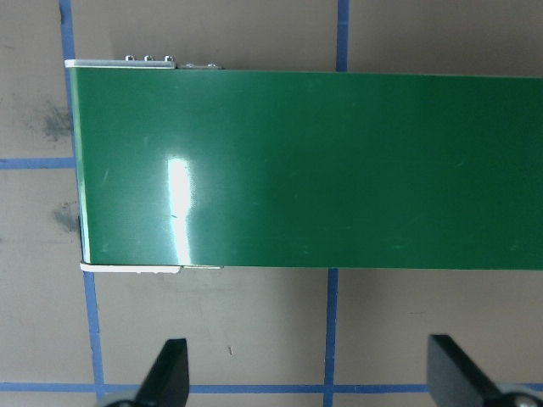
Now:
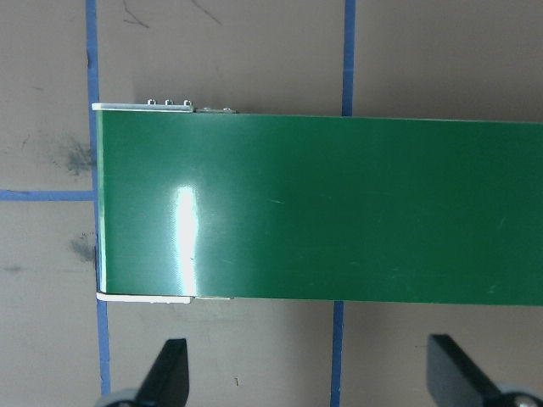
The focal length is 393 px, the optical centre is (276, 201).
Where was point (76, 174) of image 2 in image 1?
[55, 139]
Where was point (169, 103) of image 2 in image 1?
[148, 58]
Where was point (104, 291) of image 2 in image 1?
[88, 261]
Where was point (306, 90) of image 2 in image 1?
[298, 46]
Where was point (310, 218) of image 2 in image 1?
[303, 182]
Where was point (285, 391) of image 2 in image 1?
[279, 359]
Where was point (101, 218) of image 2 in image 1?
[81, 185]
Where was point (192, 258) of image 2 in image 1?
[179, 226]
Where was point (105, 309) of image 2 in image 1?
[93, 281]
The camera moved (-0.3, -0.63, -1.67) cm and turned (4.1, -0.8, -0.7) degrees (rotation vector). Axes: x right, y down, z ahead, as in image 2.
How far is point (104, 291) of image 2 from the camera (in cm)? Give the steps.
Same point in image 1: (88, 261)
Lens distortion: small
Corrected for the turn = (88, 261) rotated by (-4.1, 0.8, 0.7) degrees = (91, 287)
Disparity in x = 91 - 104 = -13 px
Pixels from centre = 91 - 276 = -185 px
Depth = (focal length * move right - pixels from centre * move ahead) / disparity = (393 * (-0.3) - (-185) * (-1.67)) / (-13) = (-117.9 - 308.95) / (-13) = -426.85 / (-13) = 32.8 cm
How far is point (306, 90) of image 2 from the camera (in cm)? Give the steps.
Same point in image 1: (298, 46)
Lens distortion: small
Corrected for the turn = (298, 46) rotated by (-4.1, 0.8, 0.7) degrees = (305, 78)
Disparity in y = 78 - 90 = -12 px
Pixels from centre = 78 - 201 = -123 px
Depth = (focal length * move down - pixels from centre * move ahead) / disparity = (393 * (-0.63) - (-123) * (-1.67)) / (-12) = (-247.59 - 205.41) / (-12) = -453 / (-12) = 37.8 cm
